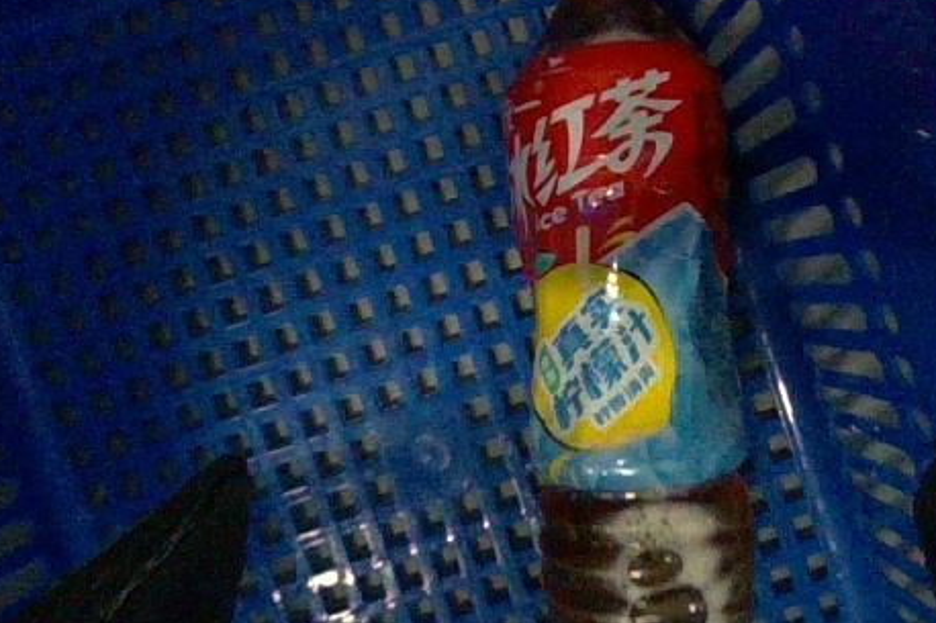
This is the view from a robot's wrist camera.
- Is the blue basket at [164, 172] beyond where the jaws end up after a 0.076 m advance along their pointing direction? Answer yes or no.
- yes
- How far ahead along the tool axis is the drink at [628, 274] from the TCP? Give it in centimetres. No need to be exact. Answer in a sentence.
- In the pointing direction, the distance still to close between the jaws and the drink at [628, 274] is 12 cm.
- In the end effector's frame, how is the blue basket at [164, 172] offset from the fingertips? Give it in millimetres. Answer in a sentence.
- In the tool frame, the offset from the fingertips to the blue basket at [164, 172] is 127 mm left, 30 mm down and 187 mm forward.
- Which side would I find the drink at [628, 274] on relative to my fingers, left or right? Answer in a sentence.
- To reach the drink at [628, 274], the hand has to go right.
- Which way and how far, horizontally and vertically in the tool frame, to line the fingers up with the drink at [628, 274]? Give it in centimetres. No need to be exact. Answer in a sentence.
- To line the gripper up with the drink at [628, 274] in its own frame, it should move 2 cm right and 4 cm down.
